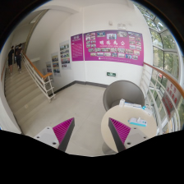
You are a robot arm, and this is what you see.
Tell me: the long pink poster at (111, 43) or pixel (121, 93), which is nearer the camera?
pixel (121, 93)
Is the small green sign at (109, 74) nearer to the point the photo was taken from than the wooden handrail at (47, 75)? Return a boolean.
false
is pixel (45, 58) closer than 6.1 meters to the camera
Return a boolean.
true
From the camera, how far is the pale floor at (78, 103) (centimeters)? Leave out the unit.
210.4
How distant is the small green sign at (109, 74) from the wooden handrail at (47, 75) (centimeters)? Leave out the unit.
203.5
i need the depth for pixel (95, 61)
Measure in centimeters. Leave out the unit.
249.0
